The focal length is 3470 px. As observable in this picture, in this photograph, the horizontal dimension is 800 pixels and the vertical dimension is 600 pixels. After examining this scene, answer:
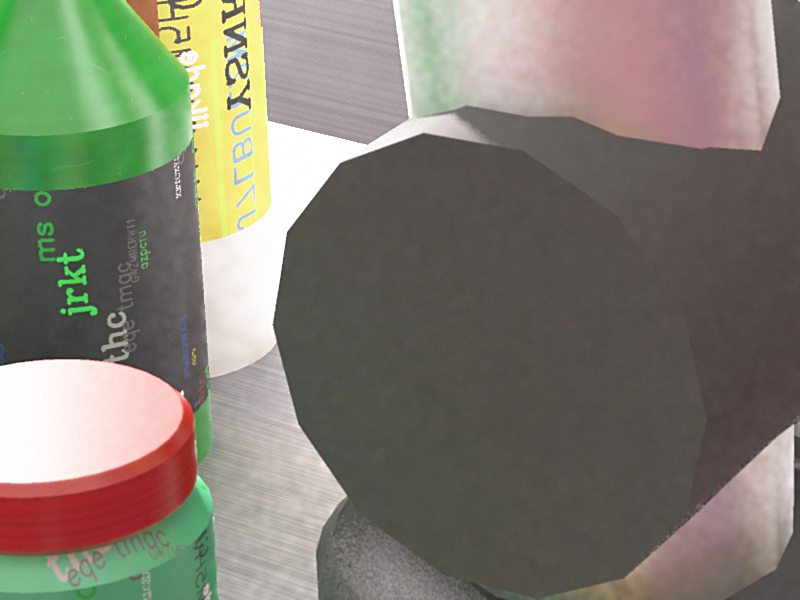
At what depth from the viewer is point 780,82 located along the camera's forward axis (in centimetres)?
74.0

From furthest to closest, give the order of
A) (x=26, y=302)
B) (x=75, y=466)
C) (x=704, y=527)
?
1. (x=26, y=302)
2. (x=704, y=527)
3. (x=75, y=466)

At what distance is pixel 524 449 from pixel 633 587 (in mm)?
48

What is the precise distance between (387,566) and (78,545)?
15.7cm

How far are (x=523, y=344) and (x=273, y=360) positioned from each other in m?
0.256

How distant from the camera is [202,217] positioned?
0.924 m

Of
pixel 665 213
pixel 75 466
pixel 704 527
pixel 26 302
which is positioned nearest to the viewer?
pixel 75 466

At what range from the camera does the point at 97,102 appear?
0.841 m

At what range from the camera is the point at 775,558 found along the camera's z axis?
0.760m

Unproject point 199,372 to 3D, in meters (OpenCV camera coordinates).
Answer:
(-0.051, 0.019, 0.889)

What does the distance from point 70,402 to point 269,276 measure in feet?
1.003

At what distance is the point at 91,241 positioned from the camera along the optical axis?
85.0 centimetres

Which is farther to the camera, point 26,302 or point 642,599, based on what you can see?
point 26,302

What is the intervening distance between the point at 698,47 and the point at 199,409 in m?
0.234

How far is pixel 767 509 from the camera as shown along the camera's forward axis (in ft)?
2.470

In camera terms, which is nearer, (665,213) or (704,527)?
(665,213)

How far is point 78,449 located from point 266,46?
2.368ft

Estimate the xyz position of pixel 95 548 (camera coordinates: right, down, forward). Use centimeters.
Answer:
(-5.5, 4.5, 62.7)

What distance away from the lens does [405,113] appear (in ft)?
4.297

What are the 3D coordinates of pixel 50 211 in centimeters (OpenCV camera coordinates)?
(-8.5, -2.2, 84.6)

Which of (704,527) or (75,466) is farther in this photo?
(704,527)

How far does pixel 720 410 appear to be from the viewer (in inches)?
27.22

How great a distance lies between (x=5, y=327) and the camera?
86.2 centimetres
